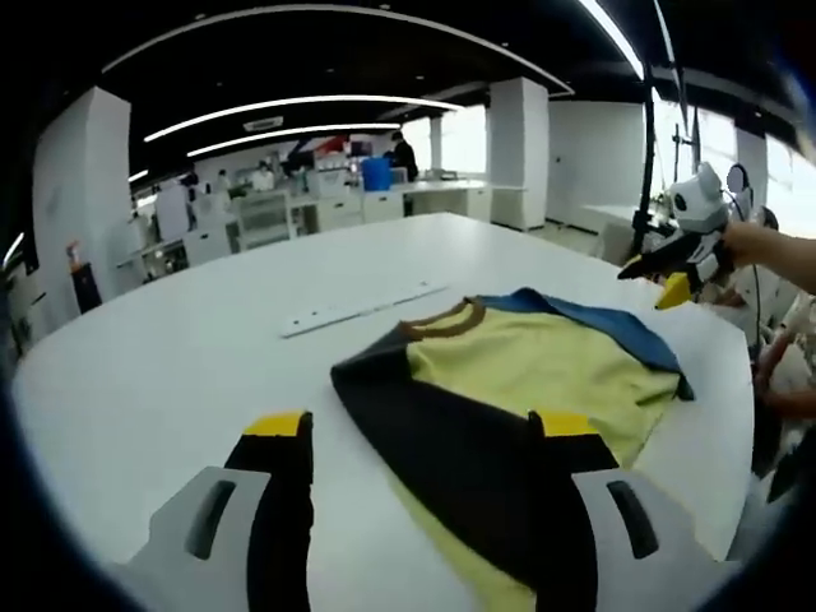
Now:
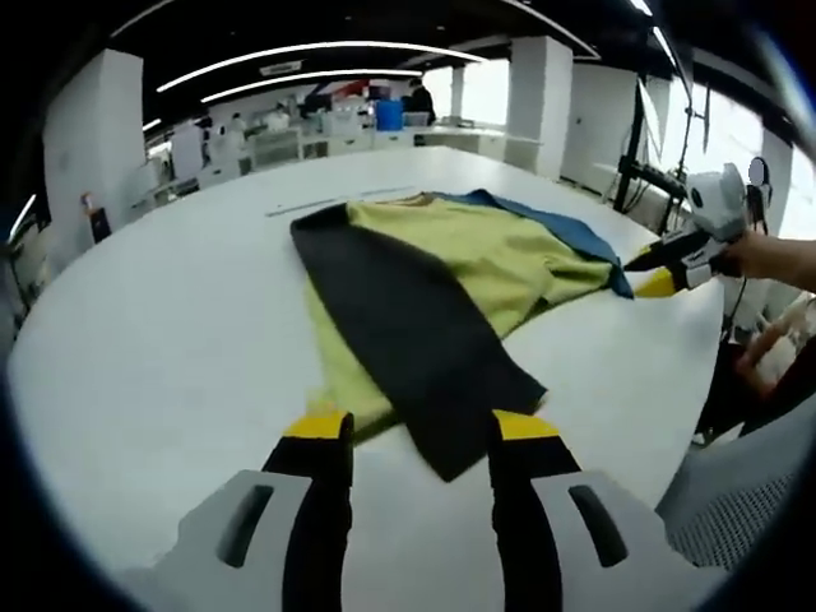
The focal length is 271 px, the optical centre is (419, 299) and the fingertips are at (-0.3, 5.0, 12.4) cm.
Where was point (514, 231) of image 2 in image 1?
[587, 353]
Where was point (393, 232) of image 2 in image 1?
[471, 389]
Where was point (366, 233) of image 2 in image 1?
[443, 399]
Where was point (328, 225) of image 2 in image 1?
[381, 379]
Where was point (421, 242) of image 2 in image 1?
[503, 397]
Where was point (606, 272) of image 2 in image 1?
[676, 384]
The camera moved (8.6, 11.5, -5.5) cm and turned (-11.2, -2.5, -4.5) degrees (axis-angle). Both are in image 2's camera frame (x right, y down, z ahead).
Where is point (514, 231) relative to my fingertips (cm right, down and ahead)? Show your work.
In image 1: (587, 353)
Lens distortion: too large to triangulate
Estimated depth: about 32.2 cm
Right of the camera: about 12.0 cm
Down from the camera: about -8.6 cm
From the fingertips = (right, down, depth) - fingertips = (12.0, -8.6, 32.2) - (-0.3, 5.0, 12.4) = (12.3, -13.6, 19.8) cm
Would closing now pinch that exact spot? no
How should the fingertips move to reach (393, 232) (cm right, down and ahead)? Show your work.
In image 1: (471, 389)
Lens distortion: small
Corrected for the turn = (471, 389) rotated by (11.2, 2.5, 4.5) degrees = (476, 338)
Shift in y = 338 - 232 = 106 px
Pixels from centre = 338 - 299 = 39 px
Depth = (focal length * move down - pixels from centre * move ahead) / shift = (271 * 11.5 - 39 * (-5.5)) / 106 = (3116.5 - (-214.5)) / 106 = 3331 / 106 = 31.4 cm
Right of the camera: about -3.1 cm
Down from the camera: about -7.9 cm
From the fingertips = (right, down, depth) - fingertips = (-3.1, -7.9, 31.4) - (-0.3, 5.0, 12.4) = (-2.8, -12.9, 19.0) cm
Would closing now pinch that exact spot? no
